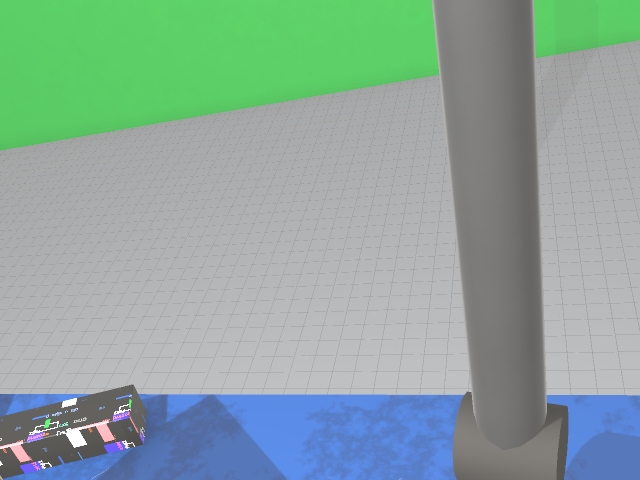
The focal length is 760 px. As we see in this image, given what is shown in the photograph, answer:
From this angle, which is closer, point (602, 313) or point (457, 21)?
point (457, 21)

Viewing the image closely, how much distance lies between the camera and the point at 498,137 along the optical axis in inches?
14.15

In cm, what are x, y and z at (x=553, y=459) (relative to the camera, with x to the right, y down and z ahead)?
(14.2, 13.3, 45.8)

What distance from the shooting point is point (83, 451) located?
722 millimetres

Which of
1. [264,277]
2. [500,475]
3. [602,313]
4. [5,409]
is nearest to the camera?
[500,475]

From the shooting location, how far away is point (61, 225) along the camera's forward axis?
2743mm

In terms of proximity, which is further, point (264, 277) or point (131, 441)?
point (264, 277)

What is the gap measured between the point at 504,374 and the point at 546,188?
1966mm

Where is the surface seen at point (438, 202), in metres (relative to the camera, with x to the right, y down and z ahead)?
(0.370, -0.117, 2.360)

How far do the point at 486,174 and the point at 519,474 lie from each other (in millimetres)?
207

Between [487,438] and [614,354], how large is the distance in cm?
137.7

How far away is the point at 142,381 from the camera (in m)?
1.980

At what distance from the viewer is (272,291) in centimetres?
217.2

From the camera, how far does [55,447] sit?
28.12 inches

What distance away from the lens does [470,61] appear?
1.124ft

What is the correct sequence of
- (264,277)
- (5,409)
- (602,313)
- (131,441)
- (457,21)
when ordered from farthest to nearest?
(264,277) > (602,313) > (5,409) > (131,441) > (457,21)

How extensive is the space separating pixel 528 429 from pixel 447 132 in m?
0.199

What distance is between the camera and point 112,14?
3019mm

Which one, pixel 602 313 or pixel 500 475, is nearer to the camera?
pixel 500 475

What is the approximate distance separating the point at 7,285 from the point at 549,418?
2.338 metres

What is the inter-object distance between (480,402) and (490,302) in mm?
83

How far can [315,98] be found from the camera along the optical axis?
316.6cm

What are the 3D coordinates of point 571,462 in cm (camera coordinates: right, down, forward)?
(20.5, 18.1, 61.5)
